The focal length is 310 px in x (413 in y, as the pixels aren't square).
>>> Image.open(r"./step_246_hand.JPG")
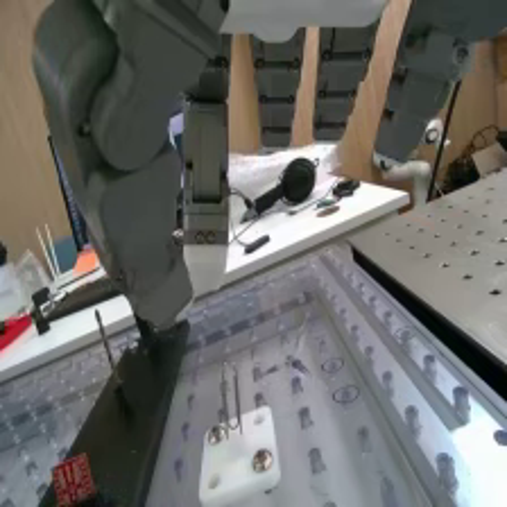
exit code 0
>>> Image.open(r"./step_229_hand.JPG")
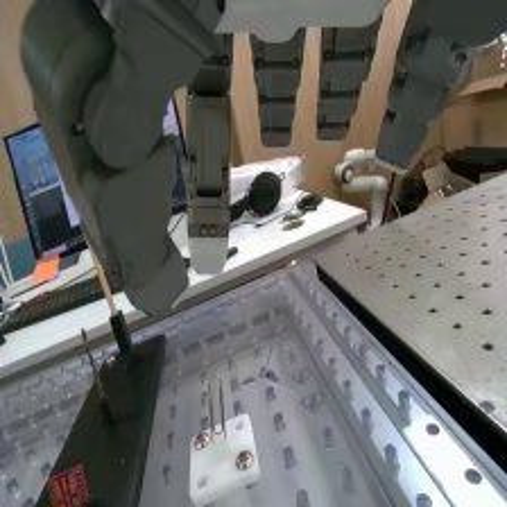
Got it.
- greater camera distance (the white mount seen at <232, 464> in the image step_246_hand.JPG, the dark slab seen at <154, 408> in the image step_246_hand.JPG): The dark slab.
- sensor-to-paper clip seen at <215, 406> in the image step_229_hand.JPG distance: 23.0 cm.
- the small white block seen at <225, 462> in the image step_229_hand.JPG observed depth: 17.7 cm.
